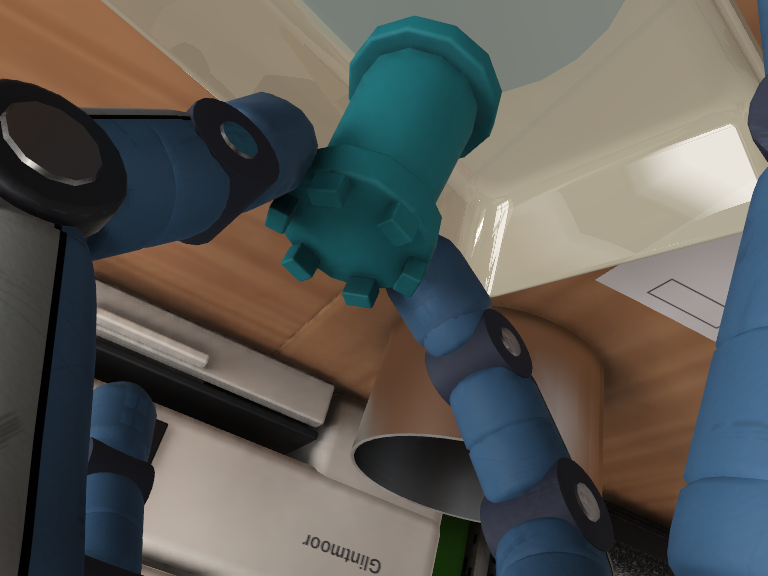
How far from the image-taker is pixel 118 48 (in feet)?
0.806

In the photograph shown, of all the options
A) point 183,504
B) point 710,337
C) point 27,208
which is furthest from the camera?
point 183,504

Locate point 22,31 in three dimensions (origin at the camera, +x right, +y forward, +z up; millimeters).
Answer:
(-132, 250, 94)

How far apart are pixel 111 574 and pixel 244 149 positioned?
0.084 m

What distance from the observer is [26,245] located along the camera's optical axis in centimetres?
6.1

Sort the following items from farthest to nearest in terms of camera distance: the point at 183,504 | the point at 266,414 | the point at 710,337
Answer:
1. the point at 266,414
2. the point at 183,504
3. the point at 710,337

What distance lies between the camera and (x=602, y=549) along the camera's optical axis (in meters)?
0.118

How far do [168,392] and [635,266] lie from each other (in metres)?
0.290

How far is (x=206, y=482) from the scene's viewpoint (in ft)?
1.280

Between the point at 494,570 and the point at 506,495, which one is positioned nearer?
the point at 506,495

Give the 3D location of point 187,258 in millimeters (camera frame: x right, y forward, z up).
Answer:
(-104, 362, 16)

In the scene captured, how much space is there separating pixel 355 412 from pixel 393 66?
0.336m

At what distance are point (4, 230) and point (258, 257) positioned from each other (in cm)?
28.5

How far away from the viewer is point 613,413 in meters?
0.391

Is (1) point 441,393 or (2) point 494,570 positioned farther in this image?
(2) point 494,570

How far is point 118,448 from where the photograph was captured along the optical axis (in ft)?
0.516

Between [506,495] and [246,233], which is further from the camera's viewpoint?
[246,233]

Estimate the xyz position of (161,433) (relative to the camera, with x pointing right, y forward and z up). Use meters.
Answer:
(-0.126, 0.386, -0.082)

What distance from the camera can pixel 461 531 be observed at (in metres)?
0.603

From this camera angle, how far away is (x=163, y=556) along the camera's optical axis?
37.0 cm

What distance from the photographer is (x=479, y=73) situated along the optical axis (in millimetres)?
146

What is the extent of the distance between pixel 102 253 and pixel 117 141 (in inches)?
0.52

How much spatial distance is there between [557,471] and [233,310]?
0.303 m
